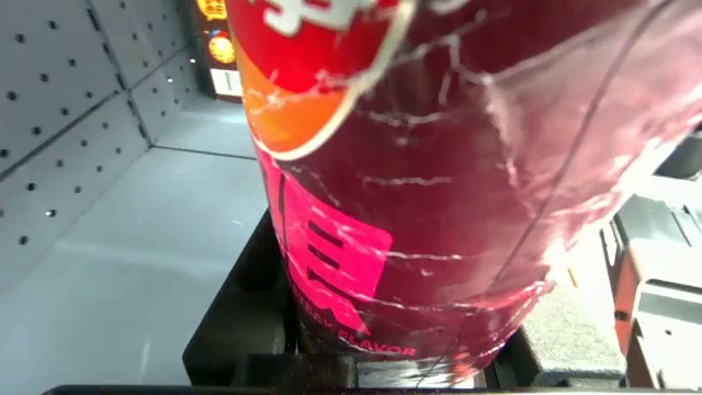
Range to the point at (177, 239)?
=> 10.2 inches
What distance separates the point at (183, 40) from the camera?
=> 14.9 inches
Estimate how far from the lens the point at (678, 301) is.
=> 14.4 inches
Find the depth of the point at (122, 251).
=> 9.7 inches
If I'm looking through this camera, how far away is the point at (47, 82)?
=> 9.7 inches
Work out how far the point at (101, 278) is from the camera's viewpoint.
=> 9.1 inches
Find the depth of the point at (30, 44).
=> 9.2 inches
